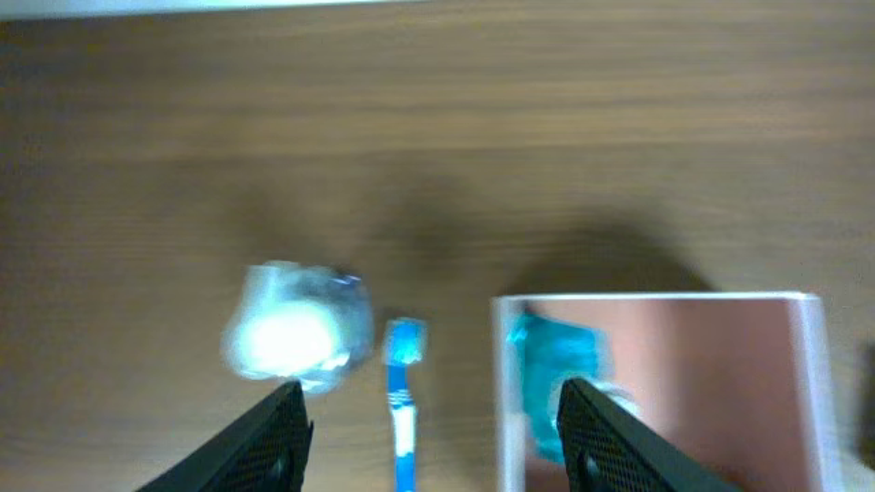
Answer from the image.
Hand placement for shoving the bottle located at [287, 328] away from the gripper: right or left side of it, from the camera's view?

right

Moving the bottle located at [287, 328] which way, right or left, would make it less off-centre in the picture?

right

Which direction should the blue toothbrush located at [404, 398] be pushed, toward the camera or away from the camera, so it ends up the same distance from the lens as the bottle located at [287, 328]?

toward the camera

